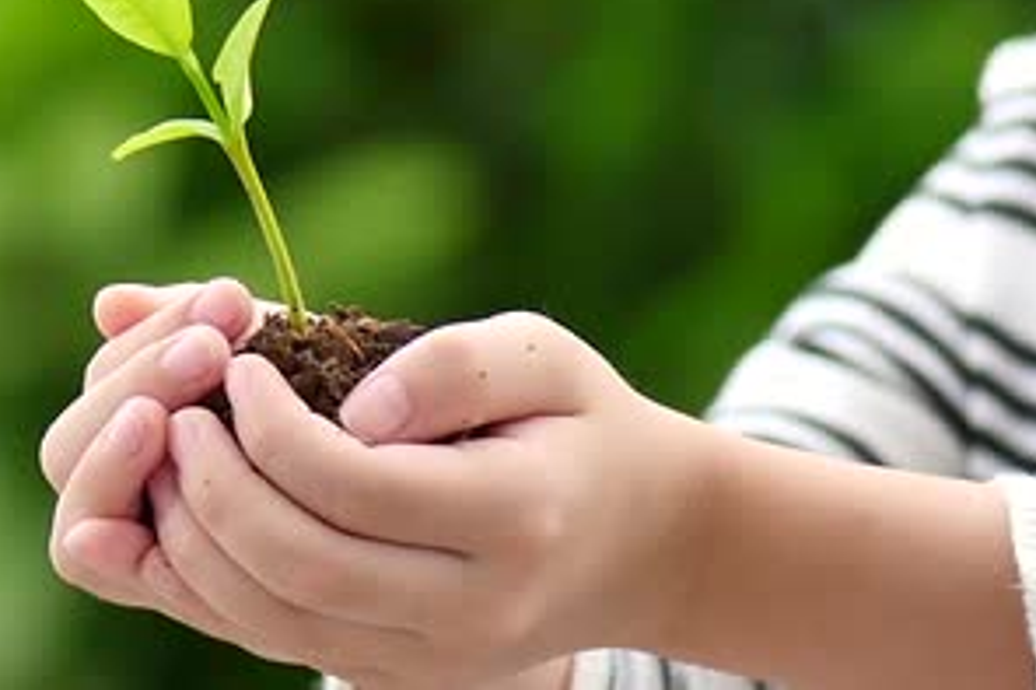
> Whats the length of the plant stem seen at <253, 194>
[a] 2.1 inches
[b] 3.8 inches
[a]
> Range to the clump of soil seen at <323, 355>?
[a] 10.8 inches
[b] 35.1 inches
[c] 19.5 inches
[b]
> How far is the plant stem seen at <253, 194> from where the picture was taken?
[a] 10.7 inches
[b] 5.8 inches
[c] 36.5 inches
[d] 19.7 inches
[c]
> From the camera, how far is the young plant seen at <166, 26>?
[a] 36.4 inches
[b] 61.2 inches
[a]
